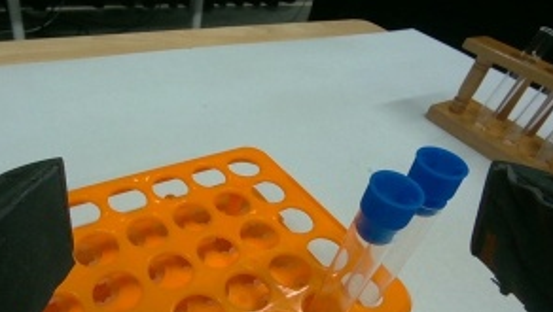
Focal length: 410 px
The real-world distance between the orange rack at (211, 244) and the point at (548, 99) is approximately 13.6 inches.
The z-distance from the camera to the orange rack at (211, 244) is 7.2 inches.
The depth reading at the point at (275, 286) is 6.7 inches.
